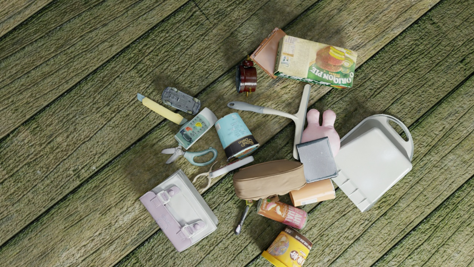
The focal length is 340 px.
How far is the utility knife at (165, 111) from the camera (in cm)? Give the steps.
Opposite edges: (137, 97), (185, 122)
Physical span across the line of sight ≈ 16.4 cm
Span in pixels = √((185 - 137)² + (122 - 97)²) = 54 px
Distance = focal length · physical span / span in pixels = 340 · 16.4 / 54 = 103.3 cm
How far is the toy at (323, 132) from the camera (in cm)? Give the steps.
Opposite edges: (332, 111), (333, 156)
Physical span across the line of sight ≈ 13.7 cm
Span in pixels = √((333 - 332)² + (156 - 111)²) = 45 px
Distance = focal length · physical span / span in pixels = 340 · 13.7 / 45 = 103.5 cm
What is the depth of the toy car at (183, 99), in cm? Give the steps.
Opposite edges: (162, 92), (199, 110)
Physical span across the line of sight ≈ 12.3 cm
Span in pixels = √((199 - 162)² + (110 - 92)²) = 41 px
Distance = focal length · physical span / span in pixels = 340 · 12.3 / 41 = 102.0 cm
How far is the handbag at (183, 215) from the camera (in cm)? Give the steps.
Opposite edges: (160, 183), (201, 239)
Physical span across the line of sight ≈ 19.9 cm
Span in pixels = √((201 - 160)² + (239 - 183)²) = 69 px
Distance = focal length · physical span / span in pixels = 340 · 19.9 / 69 = 98.1 cm
